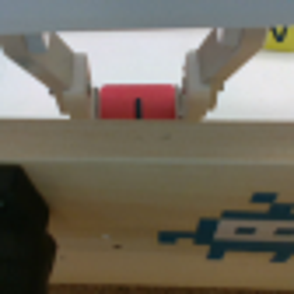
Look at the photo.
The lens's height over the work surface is 15.9 centimetres.
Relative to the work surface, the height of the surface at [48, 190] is 4.5 centimetres.
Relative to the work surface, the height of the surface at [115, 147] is 6.5 centimetres.
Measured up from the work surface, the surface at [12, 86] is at 0.0 centimetres.
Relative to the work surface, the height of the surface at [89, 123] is 6.5 centimetres.
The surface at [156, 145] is 6.5 centimetres above the work surface.
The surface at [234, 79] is 0.0 centimetres above the work surface.
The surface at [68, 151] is 6.5 centimetres above the work surface.
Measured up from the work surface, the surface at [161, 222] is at 1.7 centimetres.
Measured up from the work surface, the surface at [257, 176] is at 5.6 centimetres.
